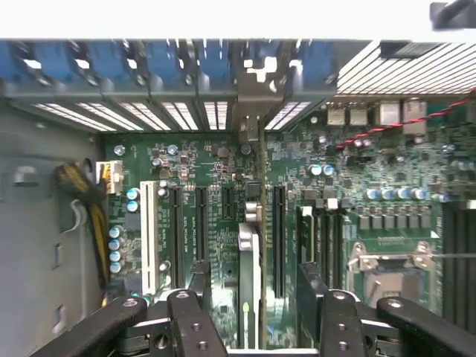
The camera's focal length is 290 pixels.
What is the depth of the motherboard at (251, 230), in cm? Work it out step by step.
Real span ≈ 27.2 cm
Opposite edges: (109, 237), (442, 223)
Apparent span = √((442 − 109)² + (237 − 223)²) = 333 px
Distance from the camera = focal length × real span ÷ apparent span = 290 × 27.2 ÷ 333 = 23.7 cm
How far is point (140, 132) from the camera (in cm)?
22.5
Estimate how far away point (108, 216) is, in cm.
23.0
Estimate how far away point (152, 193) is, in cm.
22.1
